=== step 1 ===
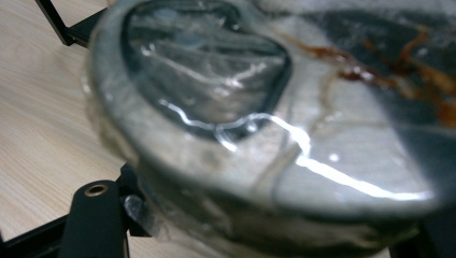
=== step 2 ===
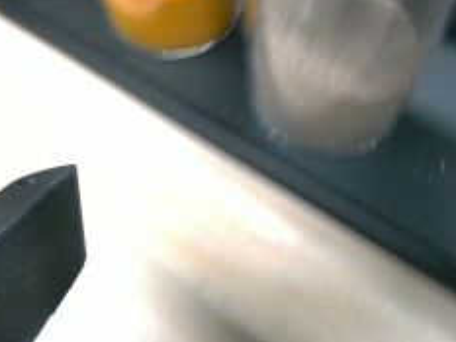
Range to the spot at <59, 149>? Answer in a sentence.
That's 18.4 centimetres.

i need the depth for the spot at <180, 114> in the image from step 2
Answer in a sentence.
It's 18.3 centimetres away.

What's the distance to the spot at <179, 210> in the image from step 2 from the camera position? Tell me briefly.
Close to 16.9 centimetres.

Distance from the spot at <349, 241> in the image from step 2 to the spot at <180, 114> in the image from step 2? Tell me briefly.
Looks like 8.6 centimetres.

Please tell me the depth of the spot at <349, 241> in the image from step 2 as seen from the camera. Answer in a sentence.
The spot at <349, 241> in the image from step 2 sits about 15.9 centimetres away.

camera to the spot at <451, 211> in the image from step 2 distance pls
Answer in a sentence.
I'd say 15.7 centimetres.

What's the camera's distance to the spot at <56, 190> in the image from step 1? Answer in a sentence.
That's 16.8 centimetres.

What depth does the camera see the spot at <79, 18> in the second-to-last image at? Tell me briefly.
31.5 centimetres from the camera.

